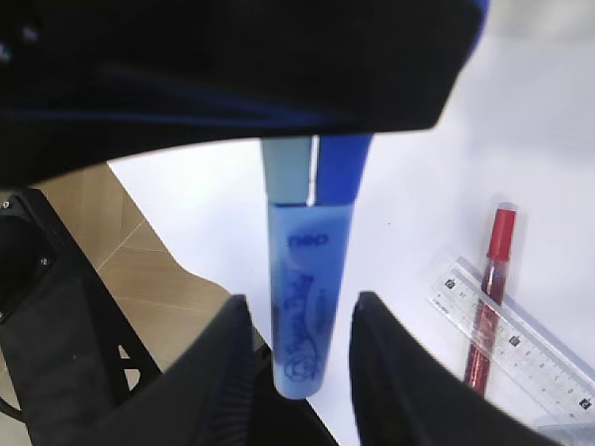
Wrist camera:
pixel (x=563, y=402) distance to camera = 295mm
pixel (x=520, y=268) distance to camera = 316mm
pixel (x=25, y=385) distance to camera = 493mm
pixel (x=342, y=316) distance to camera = 367mm
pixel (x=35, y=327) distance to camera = 463mm
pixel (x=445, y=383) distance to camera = 79mm
